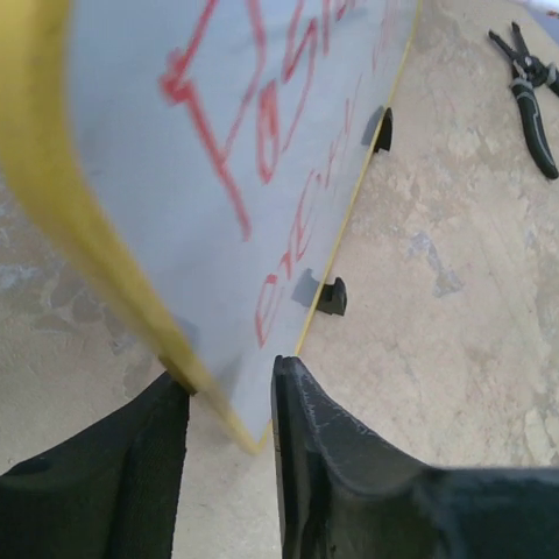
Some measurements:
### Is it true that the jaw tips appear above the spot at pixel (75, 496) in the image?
Yes.

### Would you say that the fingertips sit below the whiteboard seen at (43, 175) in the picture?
Yes.

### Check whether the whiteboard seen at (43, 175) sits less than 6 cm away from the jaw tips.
No.

